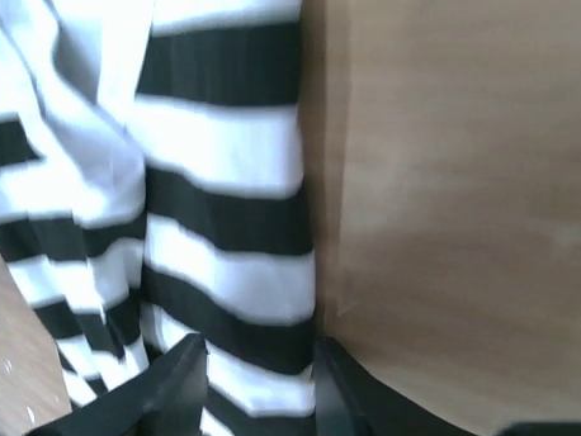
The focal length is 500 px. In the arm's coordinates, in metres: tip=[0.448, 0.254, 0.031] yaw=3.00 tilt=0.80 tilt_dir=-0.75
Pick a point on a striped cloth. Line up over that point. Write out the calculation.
Striped cloth: at (117, 113)
Spot straight below the gripper: (257, 343)
Gap right in the picture ~ -0.063 m
Gap up in the picture ~ 0.061 m
Picture right, in the arm's axes = (cos(yaw), sin(yaw)) = (cos(3.00), sin(3.00)) = (-0.990, 0.141)
Picture up, in the arm's axes = (-sin(yaw), cos(yaw)) = (-0.141, -0.990)
Move = gap right * picture right + gap up * picture up = -0.063 * (-0.990, 0.141) + 0.061 * (-0.141, -0.990) = (0.054, -0.069) m
Goal = tip + move = (0.448, 0.254) + (0.054, -0.069) = (0.502, 0.185) m
Length of the move = sqrt(0.054**2 + (-0.069)**2) = 0.088 m
Lined up before the move (within 0.02 m)? 0.088 >= 0.02, so no
